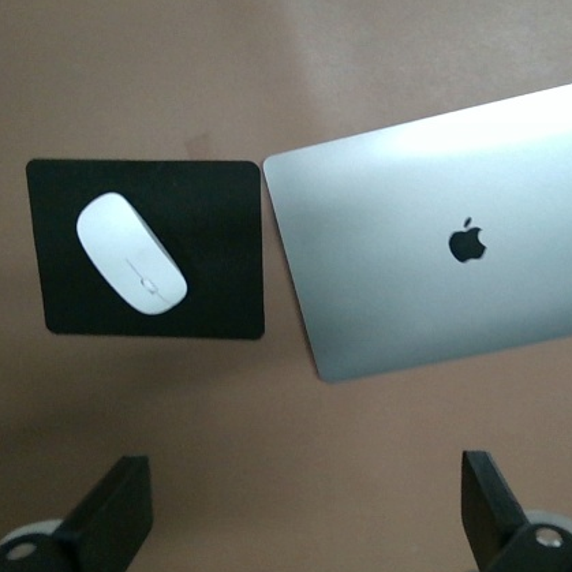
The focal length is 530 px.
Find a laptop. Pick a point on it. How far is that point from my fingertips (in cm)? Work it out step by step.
Where the fingertips would meet: pixel (309, 465), depth ≈ 16.4 cm
Laptop: pixel (473, 231), depth ≈ 45.0 cm
Forward = object depth - fingertip depth = 45.0 - 16.4 = 28.6 cm
Right of the fingertips ≈ 12.1 cm
Down from the fingertips ≈ -9.1 cm
Total distance = √(forward² + right² + down²) = √(28.6² + 12.1² + (-9.1)²) = 32.4 cm
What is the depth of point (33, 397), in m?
0.51
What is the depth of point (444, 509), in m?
0.52
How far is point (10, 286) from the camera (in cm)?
48.5
